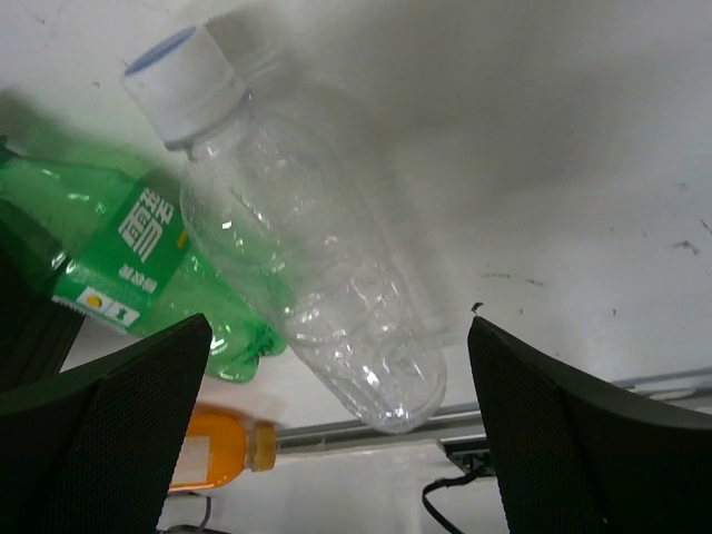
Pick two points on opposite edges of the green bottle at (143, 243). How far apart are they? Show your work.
Actual span ≈ 5.7 cm
Endpoints: (106, 322), (165, 199)
Apparent span = √((165 - 106)² + (322 - 199)²) = 136 px
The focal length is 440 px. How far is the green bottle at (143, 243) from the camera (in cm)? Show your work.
Depth = focal length × actual span / apparent span = 440 × 5.7 / 136 = 18.4 cm
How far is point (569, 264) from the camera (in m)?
0.220
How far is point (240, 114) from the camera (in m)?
0.134
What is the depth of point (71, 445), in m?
0.079
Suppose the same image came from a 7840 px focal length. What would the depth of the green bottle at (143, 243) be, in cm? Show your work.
Depth = focal length × actual span / apparent span = 7840 × 5.7 / 136 = 328.6 cm
